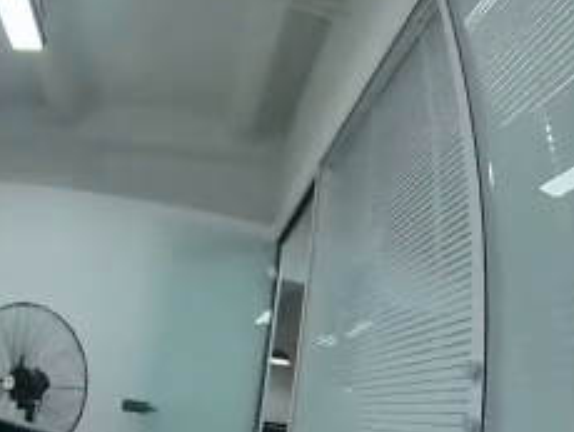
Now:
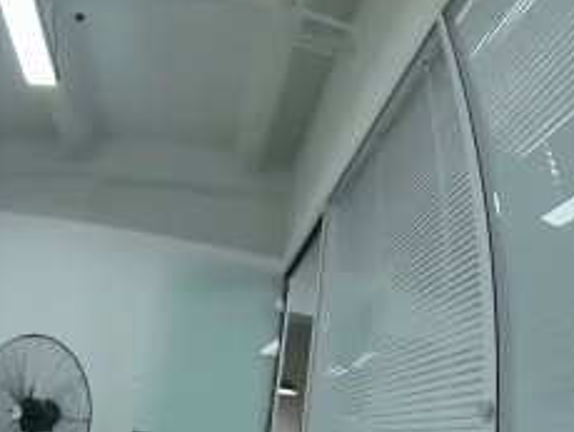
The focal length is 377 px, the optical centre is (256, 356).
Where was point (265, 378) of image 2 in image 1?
[258, 346]
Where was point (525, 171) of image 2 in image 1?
[520, 138]
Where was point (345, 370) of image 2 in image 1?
[337, 340]
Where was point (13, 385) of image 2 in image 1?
[3, 354]
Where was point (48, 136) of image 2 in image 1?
[35, 102]
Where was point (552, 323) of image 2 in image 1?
[543, 293]
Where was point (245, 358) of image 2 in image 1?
[237, 326]
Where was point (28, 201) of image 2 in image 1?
[16, 169]
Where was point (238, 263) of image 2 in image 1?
[230, 230]
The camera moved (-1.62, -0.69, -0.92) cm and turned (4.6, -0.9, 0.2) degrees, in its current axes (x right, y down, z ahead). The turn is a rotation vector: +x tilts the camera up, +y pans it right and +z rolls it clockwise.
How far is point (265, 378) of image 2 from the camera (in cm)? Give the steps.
Same point in image 1: (258, 346)
Lens distortion: small
With the camera's turn undone = (258, 346) rotated by (-4.6, 0.9, -0.2) degrees = (264, 376)
Shift in y = 376 - 378 = -2 px, too small to triangulate
Depth ~ 254.9 cm
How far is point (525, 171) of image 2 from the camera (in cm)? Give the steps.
Same point in image 1: (520, 138)
Lens distortion: too large to triangulate
Depth ~ 57.7 cm
